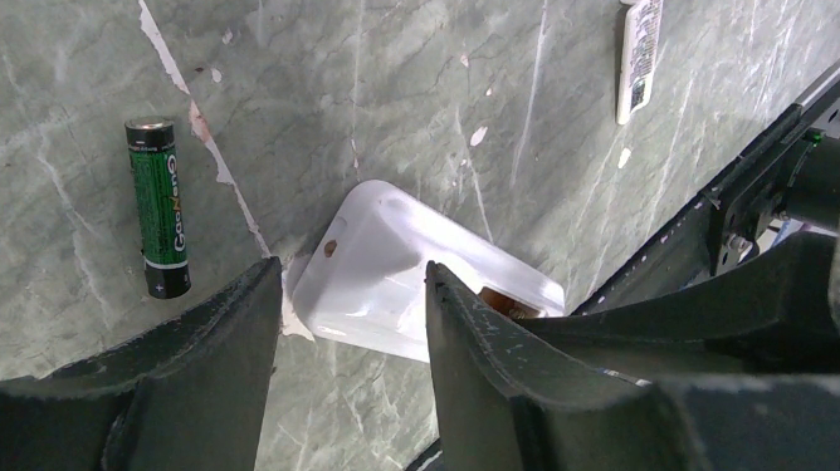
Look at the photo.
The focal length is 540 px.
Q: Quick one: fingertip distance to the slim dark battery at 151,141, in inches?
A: 2.5 inches
